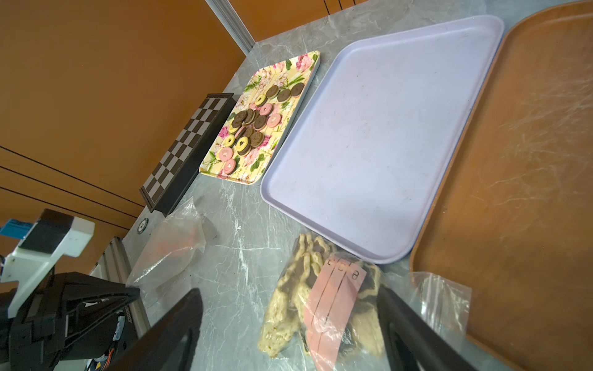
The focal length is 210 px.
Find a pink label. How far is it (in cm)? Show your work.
Pixel: (334, 291)
Edges: (305, 306), (347, 320)
Apparent size = sqrt((347 - 305)**2 + (320 - 306)**2) = 44 px
Physical size ~ 3.7 cm
Distance from the camera = focal length * physical size / apparent size = 210 * 3.7 / 44 = 17.7 cm
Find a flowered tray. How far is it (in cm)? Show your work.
Pixel: (295, 70)
Edges: (226, 179), (297, 56)
Apparent size = sqrt((297 - 226)**2 + (179 - 56)**2) = 142 px
Physical size ~ 30.1 cm
Distance from the camera = focal length * physical size / apparent size = 210 * 30.1 / 142 = 44.5 cm
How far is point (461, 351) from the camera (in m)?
0.148
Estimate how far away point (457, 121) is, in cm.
21.9
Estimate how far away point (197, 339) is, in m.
0.092
